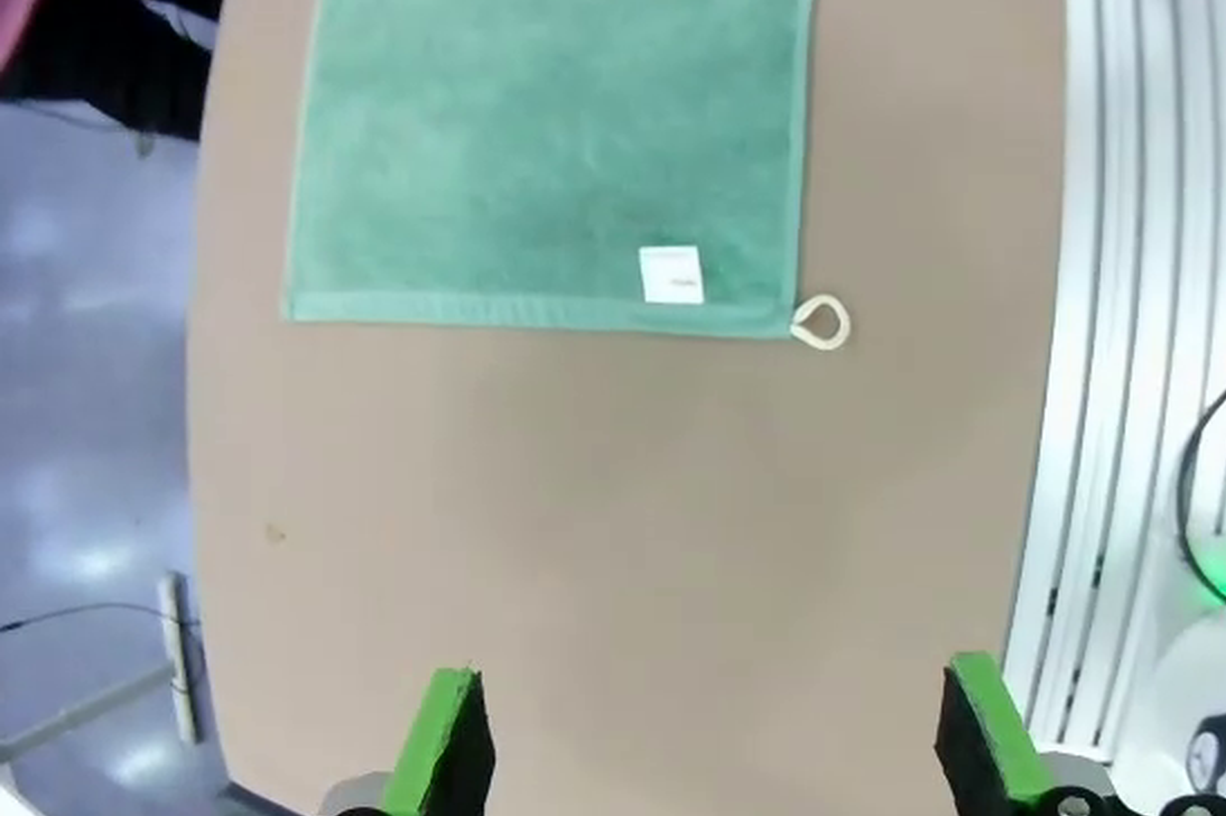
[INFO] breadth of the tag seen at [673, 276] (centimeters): 3.3
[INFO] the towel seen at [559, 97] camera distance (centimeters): 43.4
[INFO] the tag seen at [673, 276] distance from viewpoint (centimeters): 43.7
